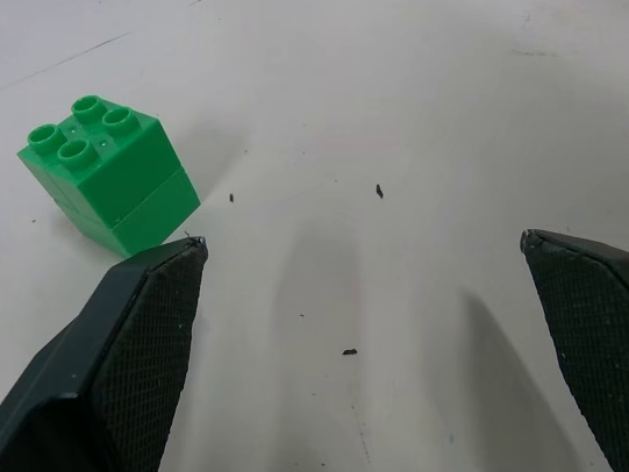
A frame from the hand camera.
the green cube near (108, 173) depth from viewpoint:
12.5 cm
distance from camera to the spot at pixel (307, 379):
11.6 cm
sensor-to-spot at pixel (614, 450) distance:
7.0 cm
